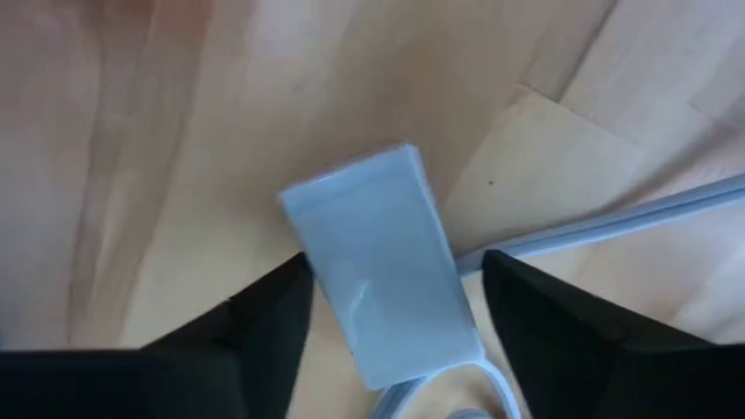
How wide is the pale blue-white rectangular block @ column 361, row 210, so I know how far to open the claw? Answer in a sentence.

The real-world width of the pale blue-white rectangular block @ column 361, row 210 is close to 0.032 meters.

Estimate depth: the pale blue-white rectangular block @ column 361, row 210. Answer in a sentence.

Seen from the camera, the pale blue-white rectangular block @ column 361, row 210 lies at a depth of 0.086 meters.

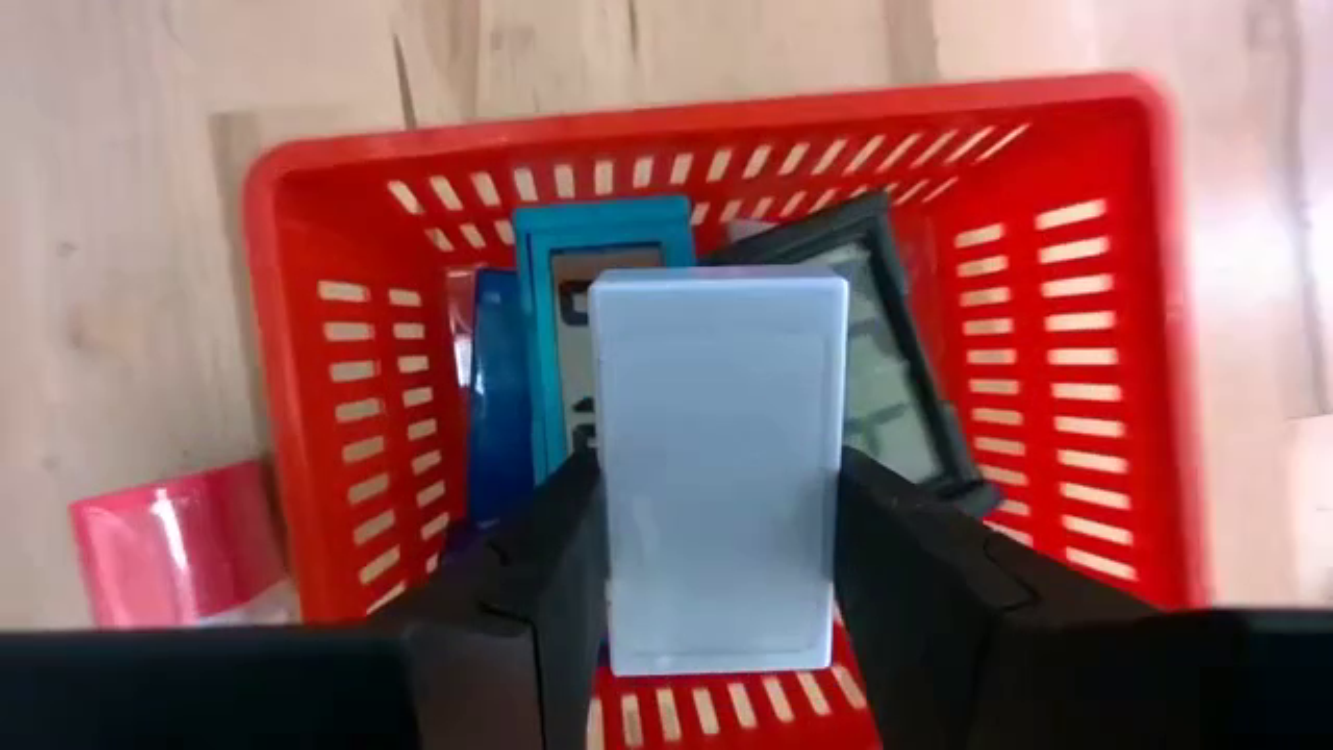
How wide is the white block @ column 719, row 340, so I know how far to open the claw? Answer in a sentence.

The real-world width of the white block @ column 719, row 340 is close to 0.033 meters.

Estimate depth: the white block @ column 719, row 340. Answer in a sentence.

Seen from the camera, the white block @ column 719, row 340 lies at a depth of 0.089 meters.

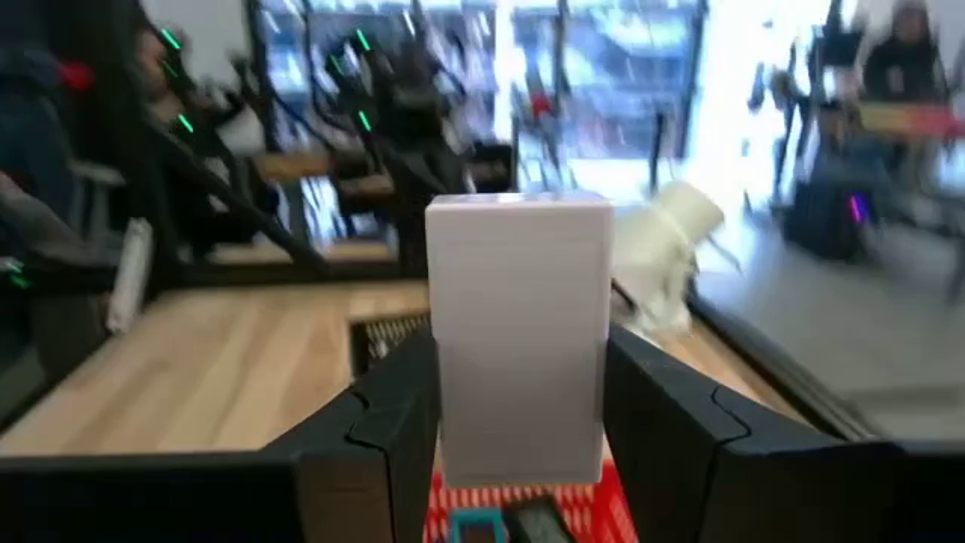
Estimate depth: the white block @ column 520, row 248. Answer in a sentence.

Seen from the camera, the white block @ column 520, row 248 lies at a depth of 0.090 meters.

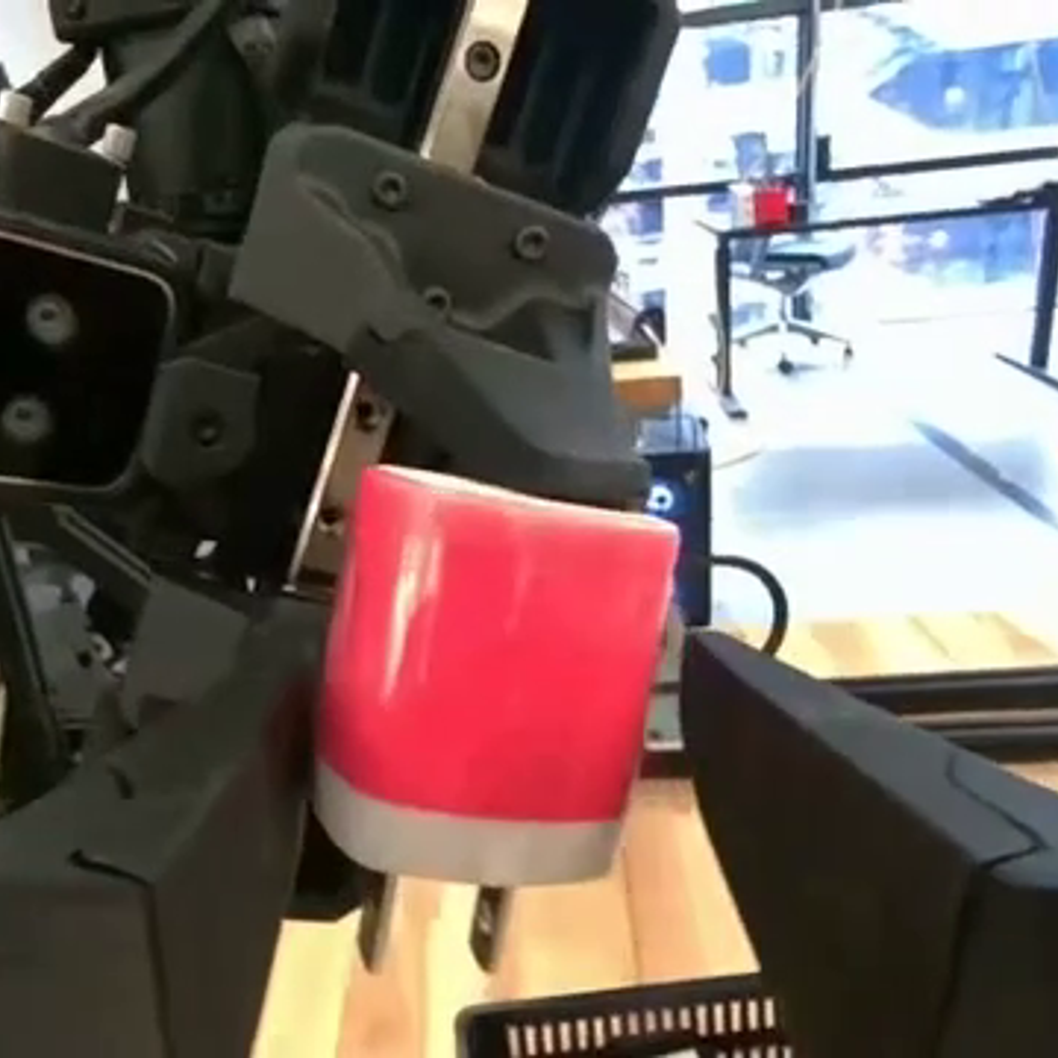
Estimate depth: the pink block @ column 506, row 589. Answer in a sentence.

Seen from the camera, the pink block @ column 506, row 589 lies at a depth of 0.082 meters.

